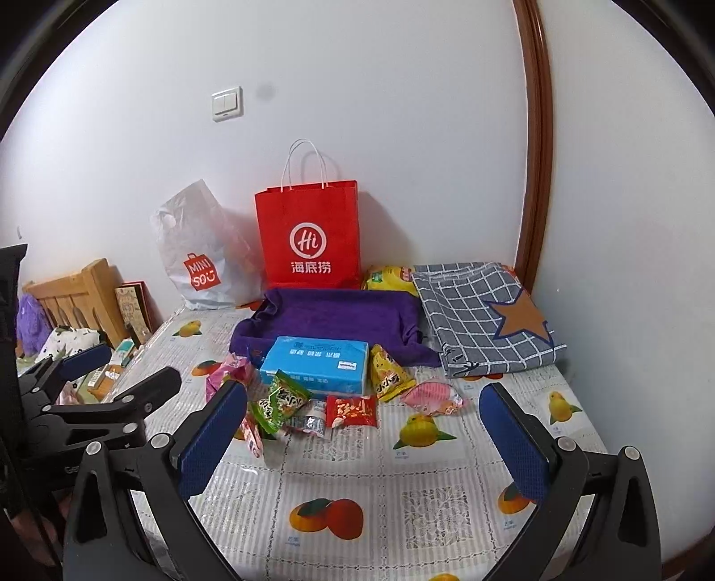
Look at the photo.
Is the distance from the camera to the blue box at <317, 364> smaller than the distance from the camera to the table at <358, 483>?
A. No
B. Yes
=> A. No
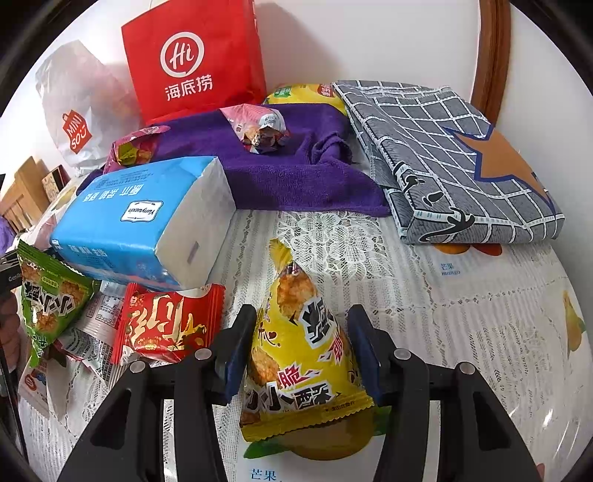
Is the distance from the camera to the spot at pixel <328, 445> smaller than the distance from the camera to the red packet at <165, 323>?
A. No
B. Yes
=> B. Yes
